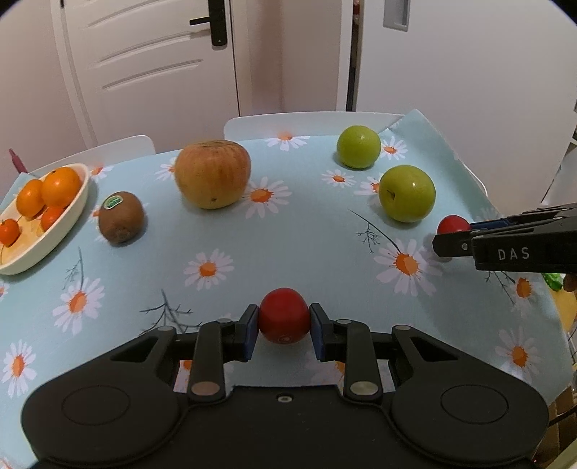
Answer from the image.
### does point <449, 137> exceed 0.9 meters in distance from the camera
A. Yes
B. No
B.

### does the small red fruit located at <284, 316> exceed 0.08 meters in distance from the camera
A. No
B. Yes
B.

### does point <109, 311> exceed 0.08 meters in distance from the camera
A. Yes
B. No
A.

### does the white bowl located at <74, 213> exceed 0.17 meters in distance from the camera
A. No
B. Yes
B.

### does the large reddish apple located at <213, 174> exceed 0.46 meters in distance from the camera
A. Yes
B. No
B.

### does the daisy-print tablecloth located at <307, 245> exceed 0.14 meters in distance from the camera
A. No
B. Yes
B.

